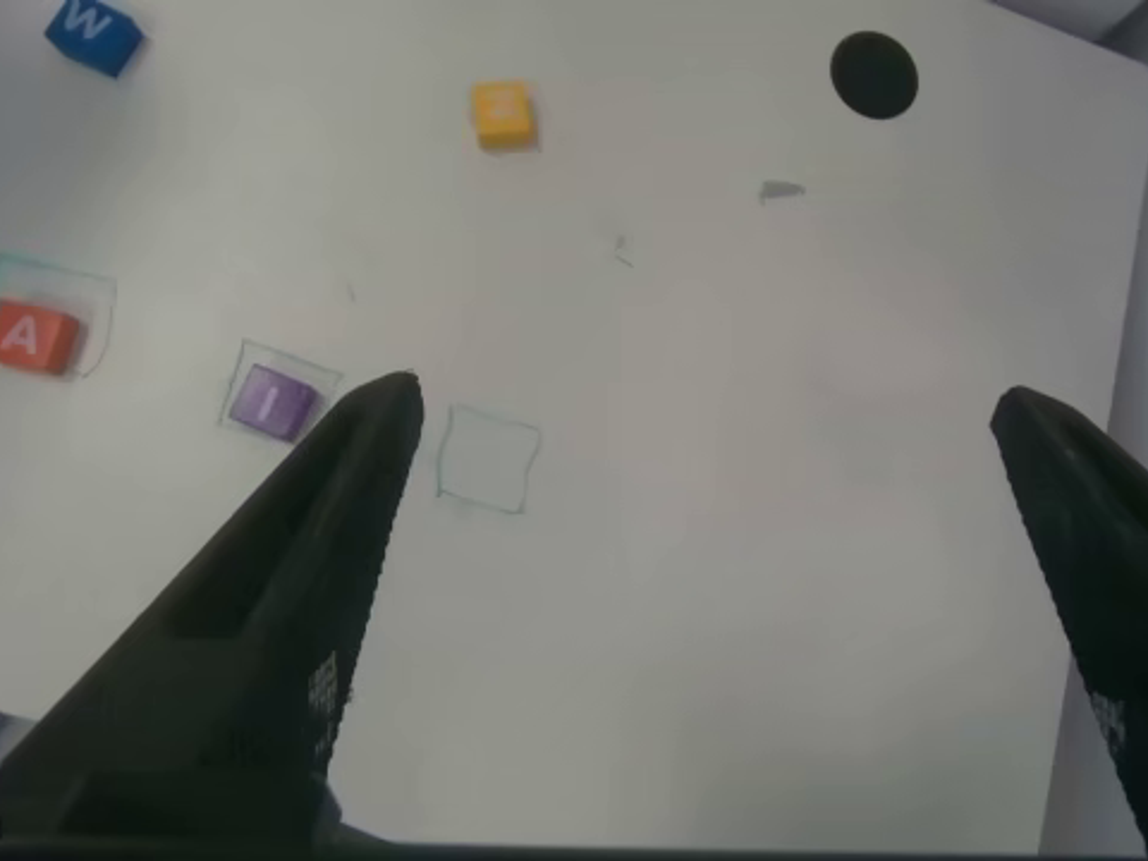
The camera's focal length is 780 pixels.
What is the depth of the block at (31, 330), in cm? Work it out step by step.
True span: about 3.0 cm
Endpoints: (21, 366), (38, 307)
Span in pixels = sqrt((38 - 21)^2 + (366 - 307)^2) = 61 px
Distance from the camera = focal length * true span / span in pixels = 780 * 3.0 / 61 = 38.4 cm
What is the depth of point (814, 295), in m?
0.46
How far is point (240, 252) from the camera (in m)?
0.41
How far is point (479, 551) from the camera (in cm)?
40.9
